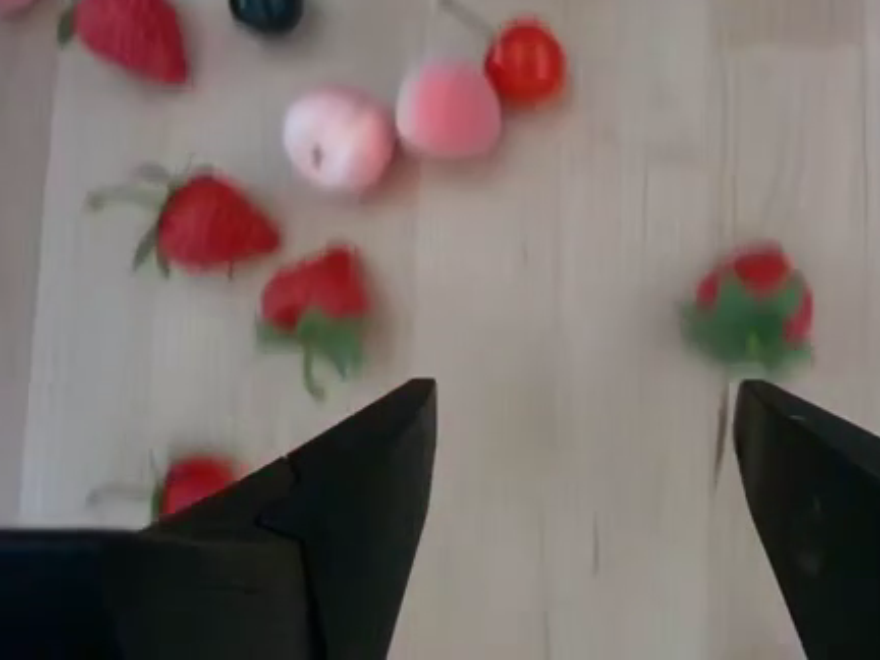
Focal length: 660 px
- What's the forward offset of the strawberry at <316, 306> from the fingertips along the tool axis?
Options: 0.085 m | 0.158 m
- 0.085 m
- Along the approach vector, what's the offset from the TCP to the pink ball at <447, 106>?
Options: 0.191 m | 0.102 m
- 0.102 m
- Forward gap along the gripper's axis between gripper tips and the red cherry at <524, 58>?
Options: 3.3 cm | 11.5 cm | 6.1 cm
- 11.5 cm
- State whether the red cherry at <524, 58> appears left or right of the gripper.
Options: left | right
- left
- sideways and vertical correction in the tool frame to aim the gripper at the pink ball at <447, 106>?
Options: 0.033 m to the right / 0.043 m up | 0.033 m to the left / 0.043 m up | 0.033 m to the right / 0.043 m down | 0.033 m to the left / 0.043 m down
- 0.033 m to the left / 0.043 m up
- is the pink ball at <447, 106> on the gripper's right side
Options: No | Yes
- No
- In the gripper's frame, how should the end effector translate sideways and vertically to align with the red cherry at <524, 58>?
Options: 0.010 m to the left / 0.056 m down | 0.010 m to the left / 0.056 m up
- 0.010 m to the left / 0.056 m up
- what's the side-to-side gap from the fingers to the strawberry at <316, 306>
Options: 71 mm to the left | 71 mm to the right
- 71 mm to the left
